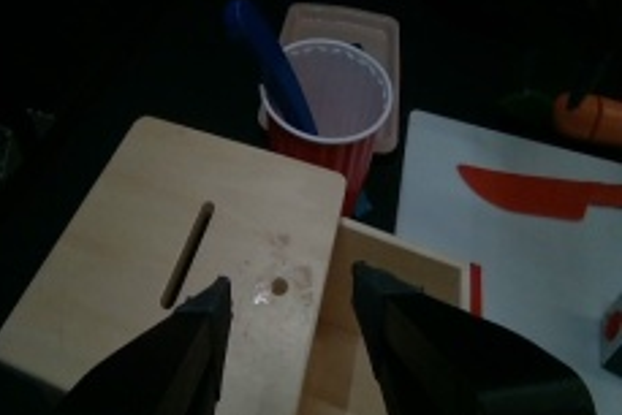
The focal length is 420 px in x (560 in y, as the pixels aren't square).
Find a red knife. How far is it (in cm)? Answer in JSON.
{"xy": [544, 196], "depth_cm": 36.7}
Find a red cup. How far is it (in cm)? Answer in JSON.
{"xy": [349, 93], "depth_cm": 32.4}
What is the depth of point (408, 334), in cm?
10.0
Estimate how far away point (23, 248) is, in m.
0.335
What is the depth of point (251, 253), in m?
0.214
